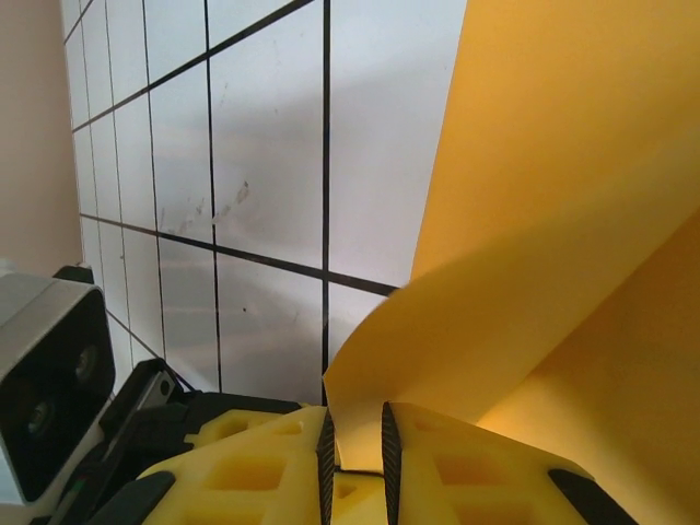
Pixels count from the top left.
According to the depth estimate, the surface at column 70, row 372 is 11.1 centimeters from the camera.
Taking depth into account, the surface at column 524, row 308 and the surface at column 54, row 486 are 13.4 centimeters apart.
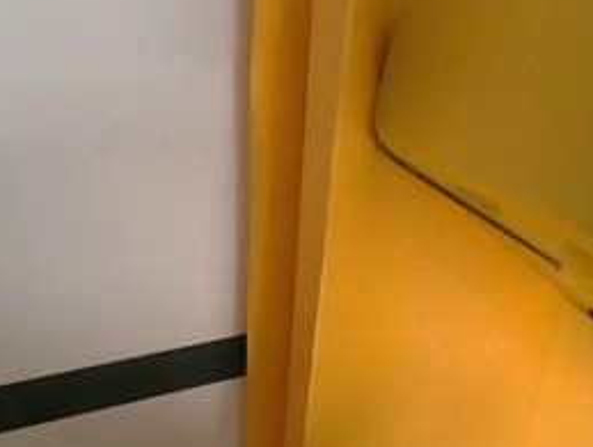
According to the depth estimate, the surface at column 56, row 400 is 8.1 centimeters from the camera.
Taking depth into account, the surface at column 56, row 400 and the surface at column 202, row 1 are 4.0 centimeters apart.
